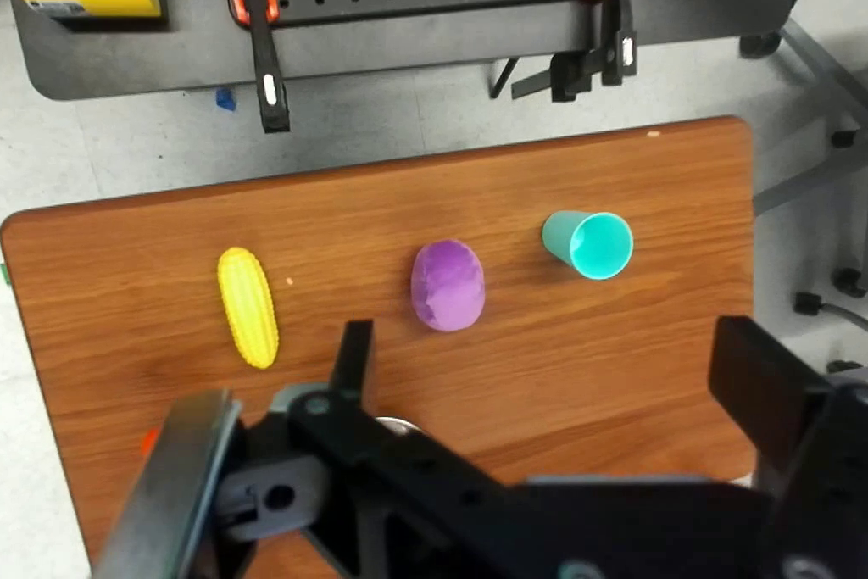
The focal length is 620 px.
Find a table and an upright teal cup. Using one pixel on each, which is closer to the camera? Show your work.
Table: pixel (614, 375), depth ~ 56.7 cm
Upright teal cup: pixel (587, 245), depth ~ 47.2 cm
Compare the depths: 47.2 < 56.7
Closer to the camera: upright teal cup
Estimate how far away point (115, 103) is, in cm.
107.3
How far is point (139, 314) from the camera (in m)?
0.46
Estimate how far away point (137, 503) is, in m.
0.09
